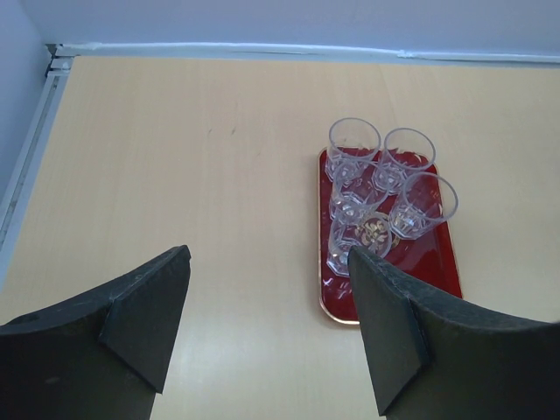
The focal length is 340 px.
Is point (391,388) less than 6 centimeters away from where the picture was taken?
nope
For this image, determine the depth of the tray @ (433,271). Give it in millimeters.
The tray @ (433,271) sits 405 millimeters from the camera.
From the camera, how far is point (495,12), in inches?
The range from the camera to point (495,12) is 22.6 inches.
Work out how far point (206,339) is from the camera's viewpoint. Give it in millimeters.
Point (206,339) appears at a camera distance of 354 millimeters.
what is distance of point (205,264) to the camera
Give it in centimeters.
From the lens, point (205,264) is about 39.2 centimeters away.
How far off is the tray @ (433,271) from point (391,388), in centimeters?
The straight-line distance between point (391,388) and the tray @ (433,271) is 34.3 centimeters.
